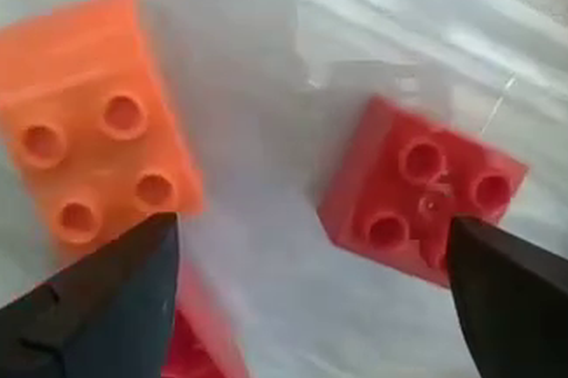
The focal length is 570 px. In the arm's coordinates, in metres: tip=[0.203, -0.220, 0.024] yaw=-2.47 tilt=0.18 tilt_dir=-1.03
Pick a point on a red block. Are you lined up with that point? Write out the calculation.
Red block: at (420, 175)
Going straight down, the gripper lands at: (298, 203)
Gap right in the picture ≈ 0.021 m
Gap up in the picture ≈ 0.012 m
Picture right, in the arm's axes = (cos(yaw), sin(yaw)) = (cos(-2.47), sin(-2.47)) = (-0.783, -0.622)
Picture up, in the arm's axes = (-sin(yaw), cos(yaw)) = (0.622, -0.783)
Move = gap right · picture right + gap up · picture up = 0.021 · (-0.783, -0.622) + 0.012 · (0.622, -0.783) = (-0.009, -0.022) m
New position = tip + move = (0.203, -0.220) + (-0.009, -0.022) = (0.194, -0.242) m
Distance to move = √((-0.009)² + (-0.022)²) = 0.024 m
Lined up (within 0.02 m)? 0.024 ≥ 0.02, so no
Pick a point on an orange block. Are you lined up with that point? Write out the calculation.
Orange block: at (86, 121)
Going straight down, the gripper lands at: (298, 203)
Gap right in the picture ≈ -0.043 m
Gap up in the picture ≈ 0.023 m
Picture right, in the arm's axes = (cos(yaw), sin(yaw)) = (cos(-2.47), sin(-2.47)) = (-0.783, -0.622)
Picture up, in the arm's axes = (-sin(yaw), cos(yaw)) = (0.622, -0.783)
Move = gap right · picture right + gap up · picture up = -0.043 · (-0.783, -0.622) + 0.023 · (0.622, -0.783) = (0.048, 0.009) m
New position = tip + move = (0.203, -0.220) + (0.048, 0.009) = (0.251, -0.211) m
Distance to move = √(0.048² + 0.009²) = 0.049 m
Lined up (within 0.02 m)? 0.049 ≥ 0.02, so no
